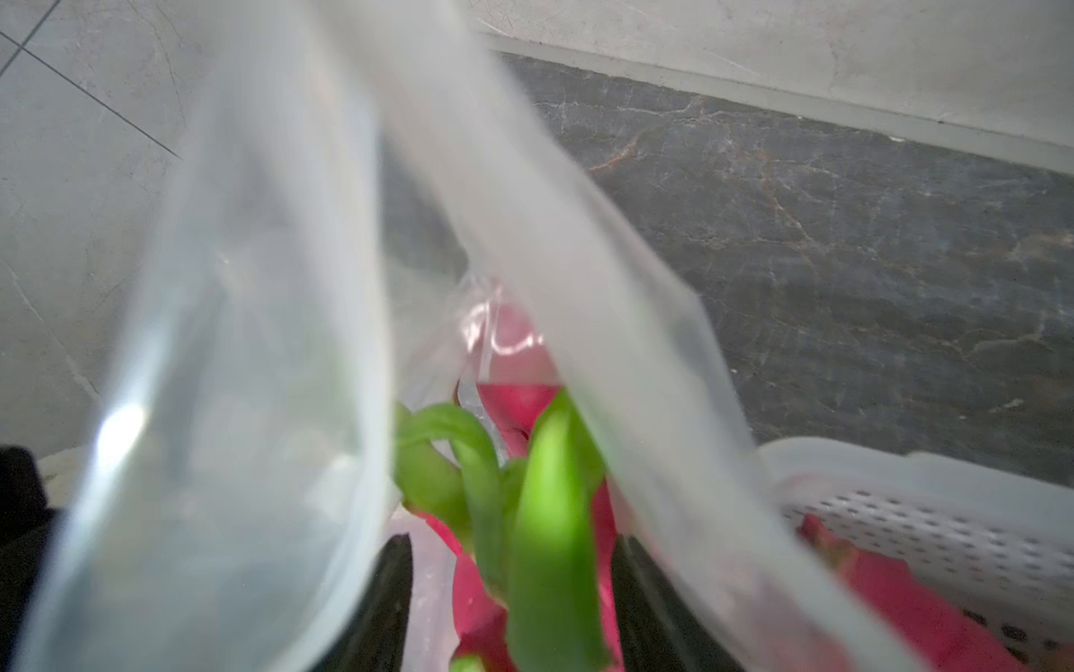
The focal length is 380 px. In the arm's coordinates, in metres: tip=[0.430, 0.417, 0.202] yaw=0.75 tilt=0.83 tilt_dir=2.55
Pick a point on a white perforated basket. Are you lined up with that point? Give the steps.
White perforated basket: at (934, 509)
Spot straight below the gripper: (520, 551)
Gap right in the image ≈ 0.142 m
Gap up in the image ≈ 0.009 m
Image right, in the arm's axes = (cos(yaw), sin(yaw)) = (cos(0.75), sin(0.75)) = (0.732, 0.682)
Image up, in the arm's axes = (-sin(yaw), cos(yaw)) = (-0.682, 0.732)
Move = gap right × image right + gap up × image up = 0.142 × (0.732, 0.682) + 0.009 × (-0.682, 0.732) = (0.098, 0.103) m
New position = tip + move = (0.430, 0.417) + (0.098, 0.103) = (0.528, 0.520) m
Length of the move = √(0.098² + 0.103²) = 0.142 m
Lined up (within 0.02 m)? 0.142 ≥ 0.02, so no
